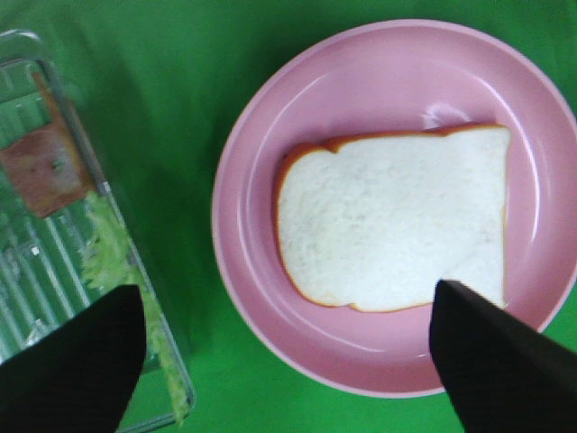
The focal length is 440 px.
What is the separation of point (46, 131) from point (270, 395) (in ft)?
0.664

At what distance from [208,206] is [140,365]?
0.147 metres

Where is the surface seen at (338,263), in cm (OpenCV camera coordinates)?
(2.9, 3.7, 24.5)

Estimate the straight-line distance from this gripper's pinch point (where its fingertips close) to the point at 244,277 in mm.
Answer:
127

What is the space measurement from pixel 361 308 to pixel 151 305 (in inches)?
4.48

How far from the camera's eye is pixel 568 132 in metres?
0.243

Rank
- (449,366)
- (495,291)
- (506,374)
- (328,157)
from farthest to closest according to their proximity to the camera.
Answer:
(495,291) → (328,157) → (449,366) → (506,374)

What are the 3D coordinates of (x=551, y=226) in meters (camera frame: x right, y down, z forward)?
(0.155, 0.018, 0.264)

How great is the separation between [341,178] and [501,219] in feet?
0.318

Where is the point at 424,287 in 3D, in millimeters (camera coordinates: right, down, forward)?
(77, 51, 251)

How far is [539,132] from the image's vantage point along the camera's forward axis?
0.251 metres

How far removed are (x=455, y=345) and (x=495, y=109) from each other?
0.606 feet

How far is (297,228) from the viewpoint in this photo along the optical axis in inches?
9.52

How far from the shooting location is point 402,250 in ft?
0.807

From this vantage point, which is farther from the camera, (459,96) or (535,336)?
(459,96)

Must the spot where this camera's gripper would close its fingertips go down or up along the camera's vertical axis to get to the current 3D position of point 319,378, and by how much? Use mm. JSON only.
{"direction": "down", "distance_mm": 70}

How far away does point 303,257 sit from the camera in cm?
24.4

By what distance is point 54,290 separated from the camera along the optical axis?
0.840 feet

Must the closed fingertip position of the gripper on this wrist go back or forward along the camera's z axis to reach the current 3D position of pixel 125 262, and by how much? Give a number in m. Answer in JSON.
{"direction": "forward", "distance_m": 0.091}

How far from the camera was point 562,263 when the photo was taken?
0.852 ft

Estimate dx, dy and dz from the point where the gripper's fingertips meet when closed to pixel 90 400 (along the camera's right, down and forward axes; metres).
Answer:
(-0.039, 0.009, -0.031)

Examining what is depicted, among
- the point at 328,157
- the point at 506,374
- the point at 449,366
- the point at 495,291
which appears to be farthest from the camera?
the point at 495,291

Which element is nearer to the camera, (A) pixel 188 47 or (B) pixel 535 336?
(B) pixel 535 336

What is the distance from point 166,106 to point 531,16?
8.56 inches

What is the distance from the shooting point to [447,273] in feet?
0.819

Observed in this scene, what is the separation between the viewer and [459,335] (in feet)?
0.342
